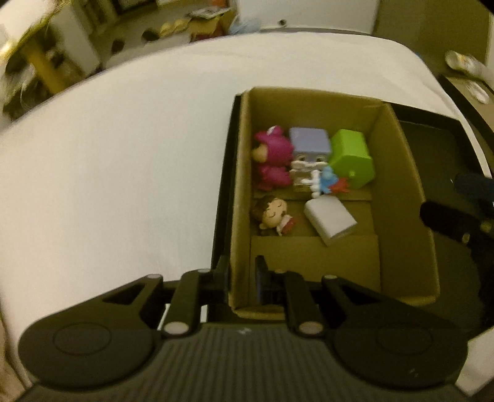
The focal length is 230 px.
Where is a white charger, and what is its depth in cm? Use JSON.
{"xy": [329, 221], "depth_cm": 19.2}
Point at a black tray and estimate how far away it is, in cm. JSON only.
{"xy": [432, 155], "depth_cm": 24.2}
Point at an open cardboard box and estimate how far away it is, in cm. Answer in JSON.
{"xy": [398, 186], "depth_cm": 16.8}
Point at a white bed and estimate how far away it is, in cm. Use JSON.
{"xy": [123, 155], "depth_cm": 29.5}
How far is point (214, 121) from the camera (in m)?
0.301
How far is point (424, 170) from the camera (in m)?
0.235
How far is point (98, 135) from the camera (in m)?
0.322
